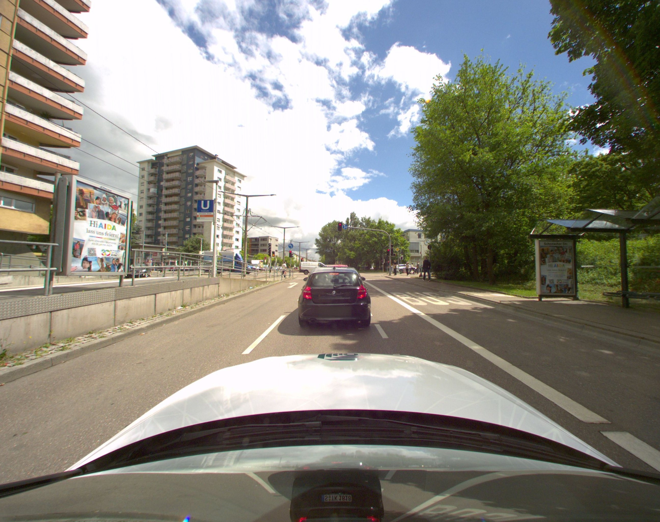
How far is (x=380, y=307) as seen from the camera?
841 centimetres

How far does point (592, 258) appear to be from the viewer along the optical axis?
44.7ft

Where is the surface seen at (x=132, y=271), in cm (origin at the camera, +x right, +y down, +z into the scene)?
(-493, 29, 603)

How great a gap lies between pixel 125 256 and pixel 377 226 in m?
55.4

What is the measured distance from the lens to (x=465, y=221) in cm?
1373

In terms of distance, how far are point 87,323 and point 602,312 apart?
12.2 meters

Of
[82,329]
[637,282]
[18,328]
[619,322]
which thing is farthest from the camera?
[637,282]

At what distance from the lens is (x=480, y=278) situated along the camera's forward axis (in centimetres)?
1863

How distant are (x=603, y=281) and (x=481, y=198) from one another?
22.9 ft

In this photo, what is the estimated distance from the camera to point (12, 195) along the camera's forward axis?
2044 cm

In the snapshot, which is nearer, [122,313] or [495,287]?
[122,313]

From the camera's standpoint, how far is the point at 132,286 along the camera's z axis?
19.9ft

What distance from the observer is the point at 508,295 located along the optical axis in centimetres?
1025

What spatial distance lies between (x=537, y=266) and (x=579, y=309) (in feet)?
7.70

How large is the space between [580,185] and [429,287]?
73.0 feet

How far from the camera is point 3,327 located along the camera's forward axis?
362cm

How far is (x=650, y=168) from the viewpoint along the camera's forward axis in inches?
330

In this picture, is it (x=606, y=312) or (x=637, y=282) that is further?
(x=637, y=282)

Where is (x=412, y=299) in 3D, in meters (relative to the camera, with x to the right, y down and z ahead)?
(3.16, 1.61, 9.99)

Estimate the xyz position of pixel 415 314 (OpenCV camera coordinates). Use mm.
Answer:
(2342, 1552, 7121)

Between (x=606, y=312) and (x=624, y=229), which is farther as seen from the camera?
(x=624, y=229)

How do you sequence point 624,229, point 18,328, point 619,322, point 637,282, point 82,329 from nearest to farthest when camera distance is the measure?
1. point 18,328
2. point 82,329
3. point 619,322
4. point 624,229
5. point 637,282

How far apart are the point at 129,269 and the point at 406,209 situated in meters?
14.9
